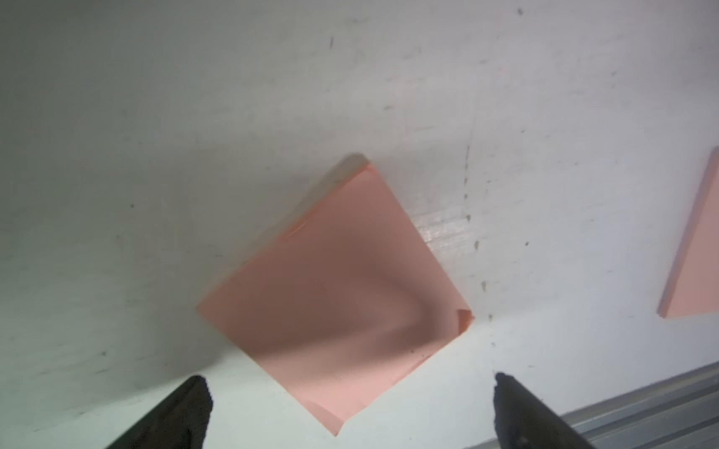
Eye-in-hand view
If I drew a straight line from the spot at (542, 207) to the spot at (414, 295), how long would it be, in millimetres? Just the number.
60
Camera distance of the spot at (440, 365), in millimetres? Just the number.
128
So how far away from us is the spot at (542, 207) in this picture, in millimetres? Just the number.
111
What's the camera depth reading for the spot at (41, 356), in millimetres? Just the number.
96
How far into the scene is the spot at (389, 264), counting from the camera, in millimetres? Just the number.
108
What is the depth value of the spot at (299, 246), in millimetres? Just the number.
100
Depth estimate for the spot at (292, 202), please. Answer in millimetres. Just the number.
96
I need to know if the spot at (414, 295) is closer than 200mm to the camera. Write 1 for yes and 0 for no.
1
